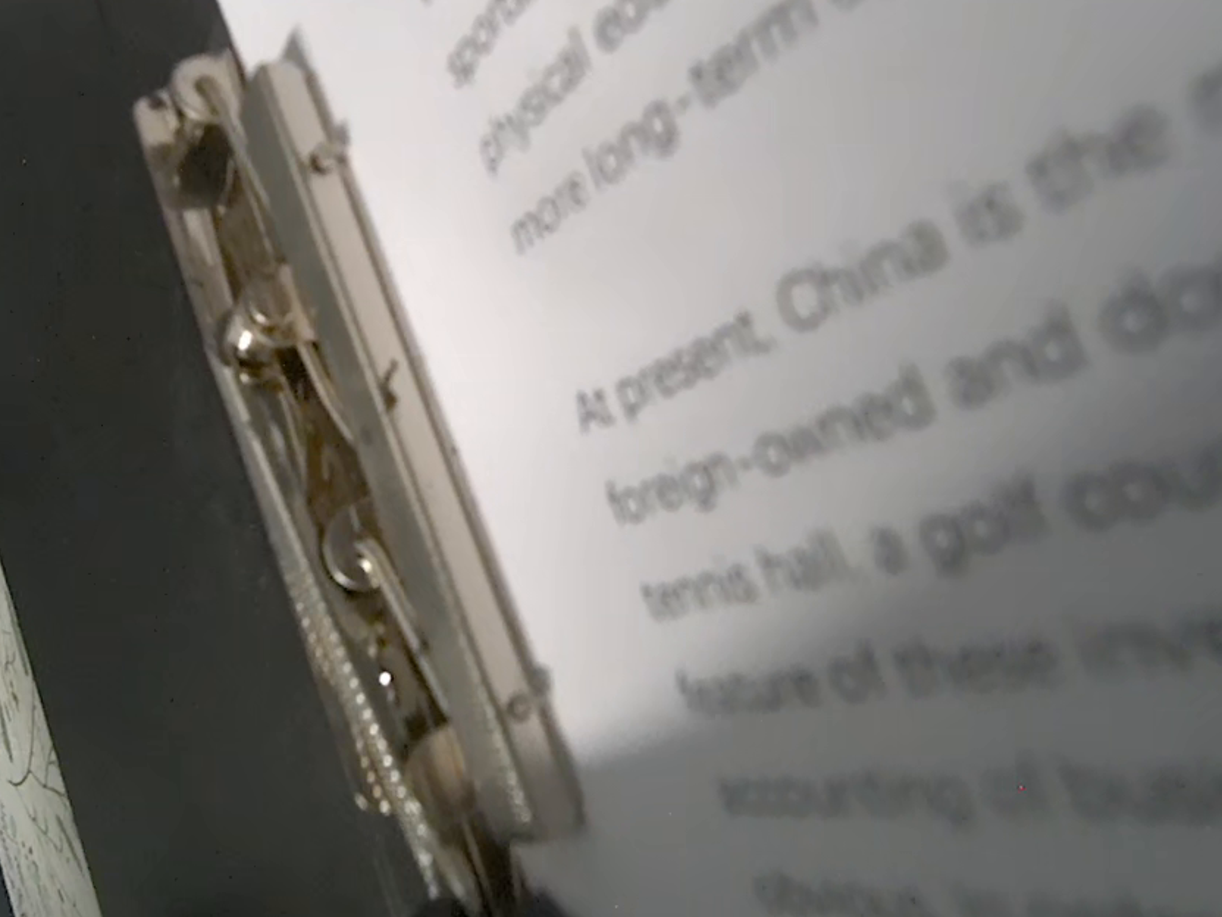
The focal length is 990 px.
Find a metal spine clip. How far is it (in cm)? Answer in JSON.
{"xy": [432, 681], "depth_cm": 9.0}
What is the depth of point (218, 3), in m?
0.104
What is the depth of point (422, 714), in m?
0.091
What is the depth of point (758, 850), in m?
0.068
